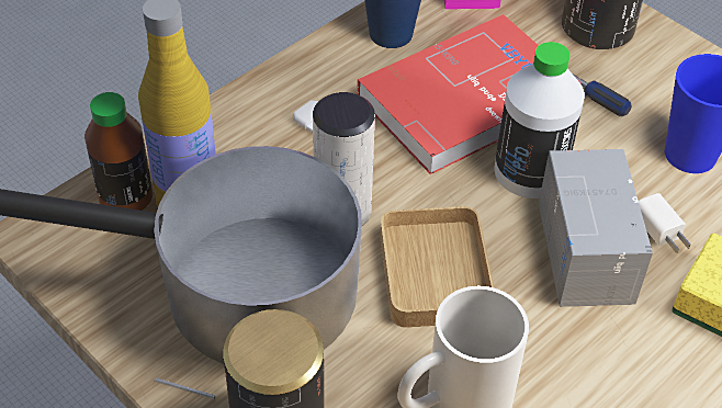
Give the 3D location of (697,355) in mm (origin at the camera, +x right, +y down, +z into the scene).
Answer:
(284, 129, 989)

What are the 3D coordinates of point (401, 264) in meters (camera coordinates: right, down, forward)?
(0.036, 0.055, 1.043)

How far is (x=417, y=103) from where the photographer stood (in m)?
1.145

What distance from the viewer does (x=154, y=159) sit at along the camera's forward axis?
3.346 ft

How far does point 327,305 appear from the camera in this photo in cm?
93.9

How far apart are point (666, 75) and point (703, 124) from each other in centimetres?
16.3

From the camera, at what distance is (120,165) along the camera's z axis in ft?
3.368

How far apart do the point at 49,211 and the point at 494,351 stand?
1.247 feet

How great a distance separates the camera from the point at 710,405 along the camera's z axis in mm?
958

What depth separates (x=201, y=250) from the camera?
104.8cm

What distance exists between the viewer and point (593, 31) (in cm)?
121.8

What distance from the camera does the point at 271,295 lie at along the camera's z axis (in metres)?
1.017

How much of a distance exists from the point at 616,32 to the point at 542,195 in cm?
24.3

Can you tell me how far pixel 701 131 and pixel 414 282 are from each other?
11.92 inches

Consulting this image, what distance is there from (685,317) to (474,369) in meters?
0.243

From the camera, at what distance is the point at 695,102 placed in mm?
1051

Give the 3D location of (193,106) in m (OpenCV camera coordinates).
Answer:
(-0.140, -0.081, 0.972)
